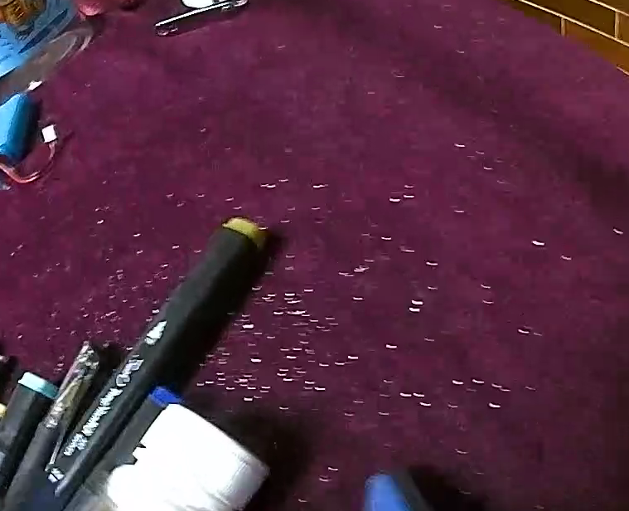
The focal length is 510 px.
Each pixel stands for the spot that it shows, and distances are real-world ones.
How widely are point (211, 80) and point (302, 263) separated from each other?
0.13m

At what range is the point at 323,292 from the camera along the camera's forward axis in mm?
159

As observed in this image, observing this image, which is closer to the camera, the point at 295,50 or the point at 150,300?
the point at 150,300

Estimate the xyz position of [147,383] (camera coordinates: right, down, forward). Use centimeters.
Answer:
(-4.9, 3.7, 14.0)

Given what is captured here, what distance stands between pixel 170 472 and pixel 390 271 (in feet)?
0.29

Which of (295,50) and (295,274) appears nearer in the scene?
(295,274)

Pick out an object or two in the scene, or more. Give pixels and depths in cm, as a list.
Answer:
- blue battery pack [7, 130]: 26.8 cm

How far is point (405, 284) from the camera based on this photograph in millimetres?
154

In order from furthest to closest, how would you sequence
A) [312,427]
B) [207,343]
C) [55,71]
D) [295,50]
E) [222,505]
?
1. [55,71]
2. [295,50]
3. [207,343]
4. [312,427]
5. [222,505]

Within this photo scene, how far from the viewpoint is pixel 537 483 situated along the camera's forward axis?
11.0 centimetres

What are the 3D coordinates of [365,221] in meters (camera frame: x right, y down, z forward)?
(0.017, -0.011, 0.172)

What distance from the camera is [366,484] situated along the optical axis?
0.12m

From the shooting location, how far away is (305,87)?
0.741 ft

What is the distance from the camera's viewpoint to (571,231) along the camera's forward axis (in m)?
0.15

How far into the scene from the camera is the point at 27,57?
1.028 feet

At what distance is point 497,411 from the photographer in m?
0.12

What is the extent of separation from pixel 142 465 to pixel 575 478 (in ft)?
0.36

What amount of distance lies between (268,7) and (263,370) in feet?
0.74
